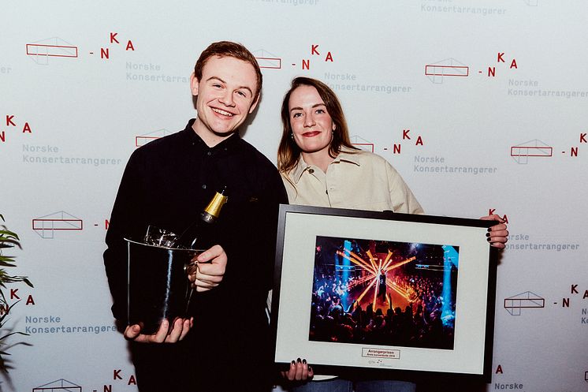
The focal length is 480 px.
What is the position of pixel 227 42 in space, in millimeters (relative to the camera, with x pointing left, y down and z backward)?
(227, -521, -1646)

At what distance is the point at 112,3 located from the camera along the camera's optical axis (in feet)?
6.11

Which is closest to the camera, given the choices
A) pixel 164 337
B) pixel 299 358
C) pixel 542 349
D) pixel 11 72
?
pixel 164 337

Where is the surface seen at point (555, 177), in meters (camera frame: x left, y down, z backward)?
(-1.16, -0.08, -2.14)

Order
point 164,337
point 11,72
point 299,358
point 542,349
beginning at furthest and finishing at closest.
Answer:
point 542,349
point 11,72
point 299,358
point 164,337

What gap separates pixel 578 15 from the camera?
2.11 m

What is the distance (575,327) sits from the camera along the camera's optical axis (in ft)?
7.16

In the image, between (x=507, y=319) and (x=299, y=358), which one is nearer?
(x=299, y=358)

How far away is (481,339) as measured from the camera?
62.4 inches

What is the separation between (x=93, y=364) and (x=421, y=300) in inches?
52.7

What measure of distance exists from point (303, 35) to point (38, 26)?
102 centimetres

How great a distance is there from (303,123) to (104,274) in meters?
1.00

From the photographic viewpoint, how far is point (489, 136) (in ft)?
6.86

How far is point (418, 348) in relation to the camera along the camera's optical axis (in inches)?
61.3

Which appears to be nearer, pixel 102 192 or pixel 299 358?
pixel 299 358

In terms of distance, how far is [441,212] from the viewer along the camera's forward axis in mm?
2102

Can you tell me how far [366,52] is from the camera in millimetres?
1997

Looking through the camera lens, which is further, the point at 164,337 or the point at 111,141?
the point at 111,141

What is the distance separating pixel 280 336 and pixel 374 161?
708 millimetres

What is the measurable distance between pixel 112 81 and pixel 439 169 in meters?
1.39

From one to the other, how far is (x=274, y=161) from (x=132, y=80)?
65 centimetres

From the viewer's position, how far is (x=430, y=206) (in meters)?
2.09

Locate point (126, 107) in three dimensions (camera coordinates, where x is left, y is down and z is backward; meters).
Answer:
(0.66, -0.35, -1.91)
